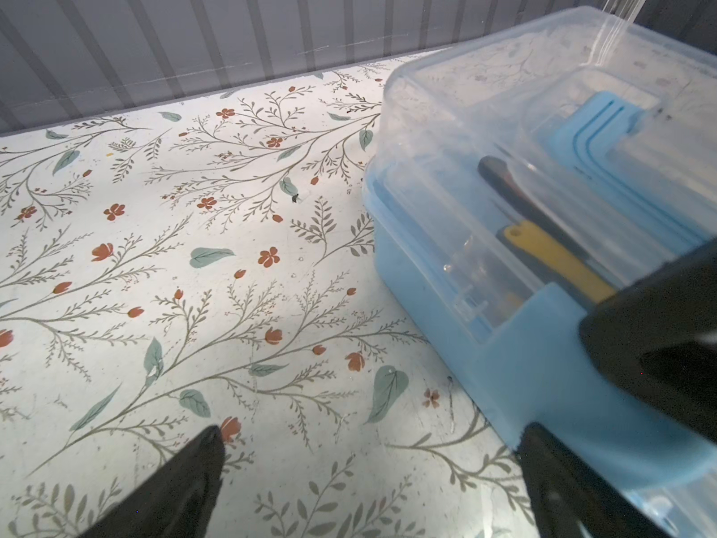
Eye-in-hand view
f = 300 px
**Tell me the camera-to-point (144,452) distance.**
16.8 centimetres

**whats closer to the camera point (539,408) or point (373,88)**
point (539,408)

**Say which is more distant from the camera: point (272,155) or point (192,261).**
point (272,155)

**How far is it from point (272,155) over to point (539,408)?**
28.5 centimetres

